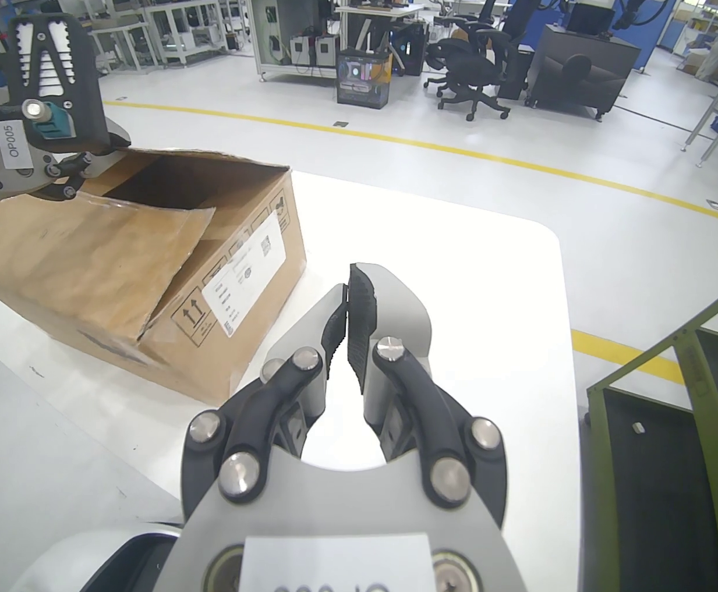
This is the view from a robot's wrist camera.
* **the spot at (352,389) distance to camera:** 34 centimetres
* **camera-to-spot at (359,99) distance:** 261 centimetres
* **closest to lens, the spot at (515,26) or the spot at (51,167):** the spot at (51,167)
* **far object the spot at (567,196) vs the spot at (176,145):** the spot at (176,145)
